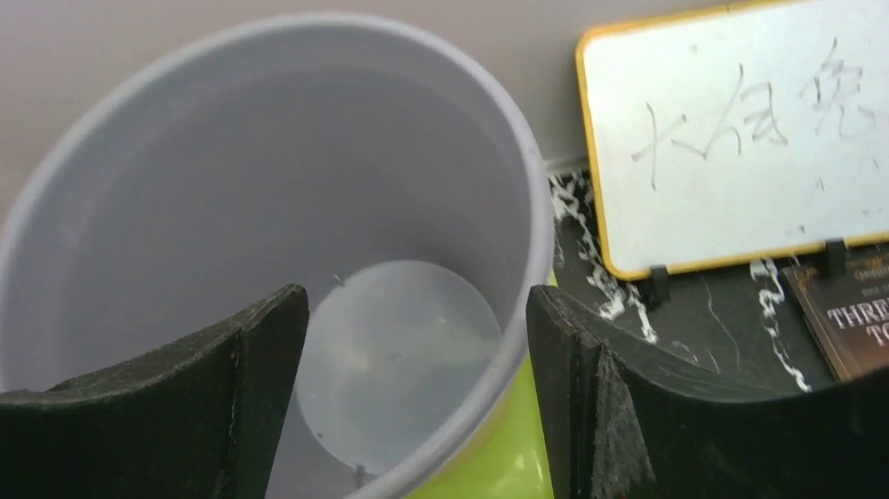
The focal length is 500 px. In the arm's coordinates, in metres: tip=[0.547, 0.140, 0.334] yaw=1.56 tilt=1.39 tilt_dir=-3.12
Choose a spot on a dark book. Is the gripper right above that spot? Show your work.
Dark book: pixel (864, 306)
Spot straight below the gripper: (495, 433)
Error right in the image ~ 0.311 m
Error up in the image ~ 0.085 m
Image right, in the arm's axes = (cos(yaw), sin(yaw)) = (cos(1.56), sin(1.56)) = (0.011, 1.000)
Image up, in the arm's axes = (-sin(yaw), cos(yaw)) = (-1.000, 0.011)
Move = error right * image right + error up * image up = 0.311 * (0.011, 1.000) + 0.085 * (-1.000, 0.011) = (-0.082, 0.312) m
Goal = tip + move = (0.547, 0.140) + (-0.082, 0.312) = (0.465, 0.452) m
Length of the move = sqrt((-0.082)**2 + 0.312**2) = 0.323 m
Lined up (within 0.02 m)? 0.323 >= 0.02, so no
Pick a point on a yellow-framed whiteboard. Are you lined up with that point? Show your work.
Yellow-framed whiteboard: pixel (753, 98)
Spot straight below the gripper: (495, 433)
Error right in the image ~ 0.236 m
Error up in the image ~ 0.237 m
Image right, in the arm's axes = (cos(yaw), sin(yaw)) = (cos(1.56), sin(1.56)) = (0.011, 1.000)
Image up, in the arm's axes = (-sin(yaw), cos(yaw)) = (-1.000, 0.011)
Move = error right * image right + error up * image up = 0.236 * (0.011, 1.000) + 0.237 * (-1.000, 0.011) = (-0.234, 0.239) m
Goal = tip + move = (0.547, 0.140) + (-0.234, 0.239) = (0.313, 0.379) m
Length of the move = sqrt((-0.234)**2 + 0.239**2) = 0.334 m
Lined up (within 0.02 m)? 0.334 >= 0.02, so no
